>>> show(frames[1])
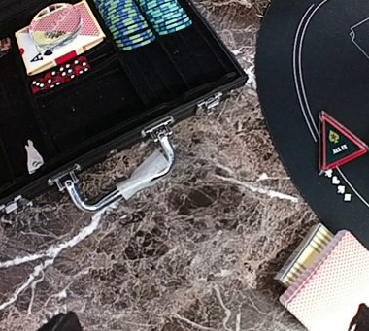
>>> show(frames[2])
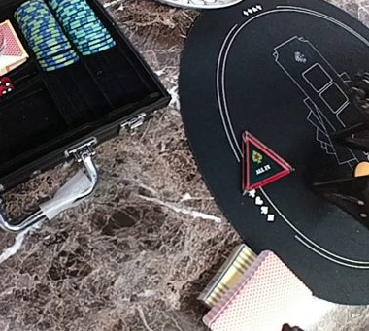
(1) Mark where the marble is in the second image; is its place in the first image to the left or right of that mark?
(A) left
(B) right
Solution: B
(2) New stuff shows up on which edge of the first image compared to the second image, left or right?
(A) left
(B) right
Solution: A
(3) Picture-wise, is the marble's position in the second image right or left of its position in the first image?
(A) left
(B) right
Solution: A
